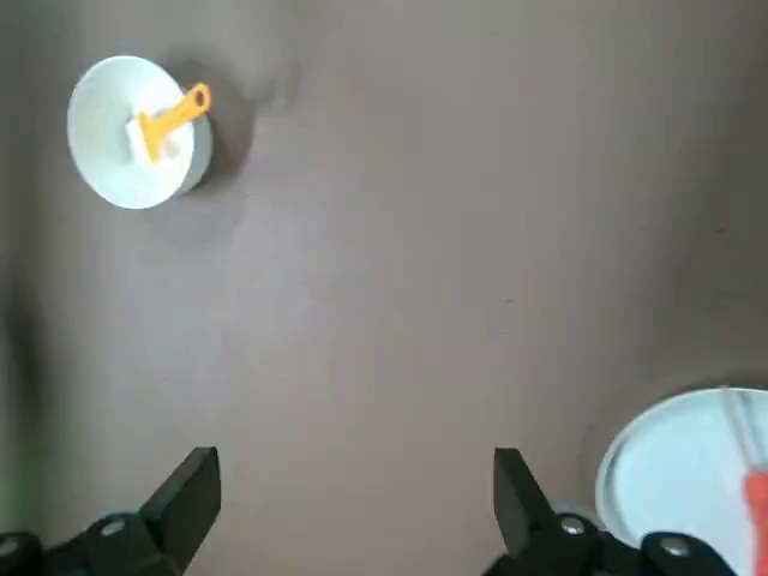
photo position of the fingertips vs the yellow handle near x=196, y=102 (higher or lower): lower
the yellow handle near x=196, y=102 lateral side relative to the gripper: left
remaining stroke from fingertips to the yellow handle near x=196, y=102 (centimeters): 20.8
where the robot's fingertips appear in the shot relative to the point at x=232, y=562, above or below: above
